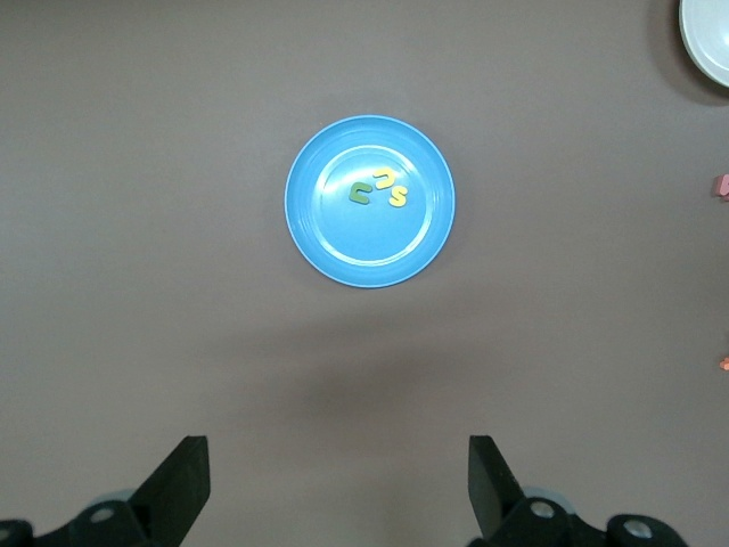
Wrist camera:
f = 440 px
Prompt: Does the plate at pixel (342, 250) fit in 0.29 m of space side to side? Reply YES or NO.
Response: YES.

